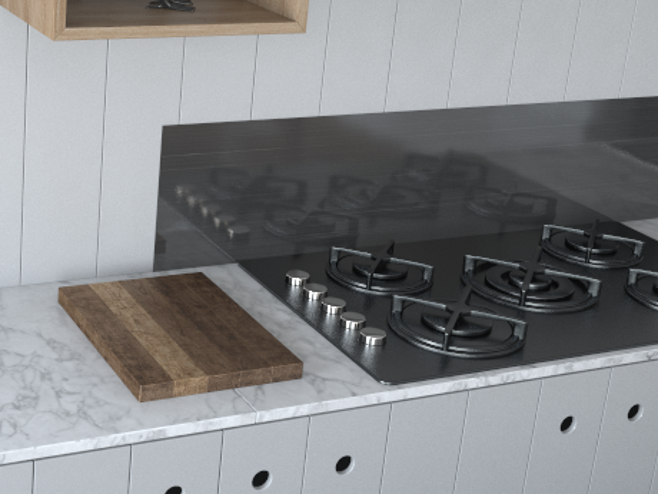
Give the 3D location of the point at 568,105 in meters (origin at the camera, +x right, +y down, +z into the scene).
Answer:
(0.52, -0.31, 2.85)

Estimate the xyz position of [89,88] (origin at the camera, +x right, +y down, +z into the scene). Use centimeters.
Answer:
(-43, -29, 226)

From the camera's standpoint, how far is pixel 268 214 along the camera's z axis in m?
2.55

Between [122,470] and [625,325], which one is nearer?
[122,470]

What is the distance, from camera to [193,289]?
7.65 feet

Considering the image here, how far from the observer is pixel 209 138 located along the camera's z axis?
7.94 ft

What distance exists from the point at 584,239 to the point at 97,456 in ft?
4.42

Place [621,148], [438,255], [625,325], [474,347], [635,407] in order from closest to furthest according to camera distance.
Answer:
[474,347] → [625,325] → [438,255] → [621,148] → [635,407]

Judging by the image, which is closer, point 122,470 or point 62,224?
point 122,470

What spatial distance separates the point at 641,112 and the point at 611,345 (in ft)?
2.59

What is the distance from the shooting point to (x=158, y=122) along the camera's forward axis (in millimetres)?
2356

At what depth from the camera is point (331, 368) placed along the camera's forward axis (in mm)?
2160

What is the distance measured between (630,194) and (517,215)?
32 cm

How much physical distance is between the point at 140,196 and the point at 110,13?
0.47 m

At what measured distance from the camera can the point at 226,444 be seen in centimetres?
198

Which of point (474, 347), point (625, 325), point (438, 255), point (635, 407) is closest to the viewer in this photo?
point (474, 347)

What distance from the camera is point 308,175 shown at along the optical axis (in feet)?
8.43

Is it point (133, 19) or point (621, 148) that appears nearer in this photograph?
point (133, 19)

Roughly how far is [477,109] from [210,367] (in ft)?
3.19

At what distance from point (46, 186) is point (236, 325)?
44 cm

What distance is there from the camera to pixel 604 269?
2731 millimetres

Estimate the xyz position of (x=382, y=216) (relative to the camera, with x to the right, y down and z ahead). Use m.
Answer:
(0.11, -0.06, 2.70)

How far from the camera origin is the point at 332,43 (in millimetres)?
2488
